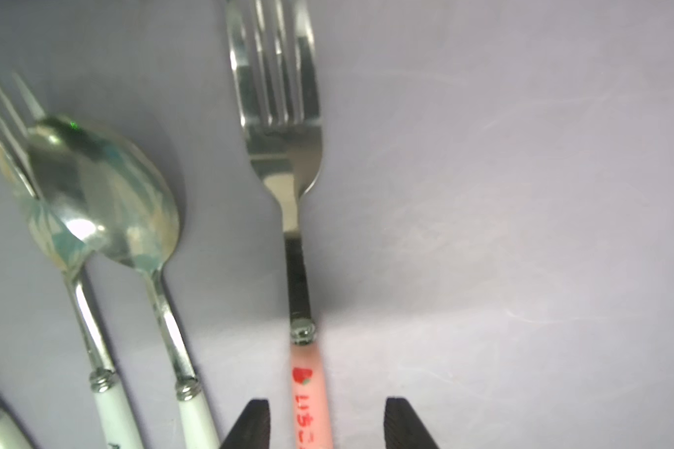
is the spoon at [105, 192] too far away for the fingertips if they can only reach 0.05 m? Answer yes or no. yes
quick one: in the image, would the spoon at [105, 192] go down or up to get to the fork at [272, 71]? up
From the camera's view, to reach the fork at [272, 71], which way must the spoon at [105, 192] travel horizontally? right
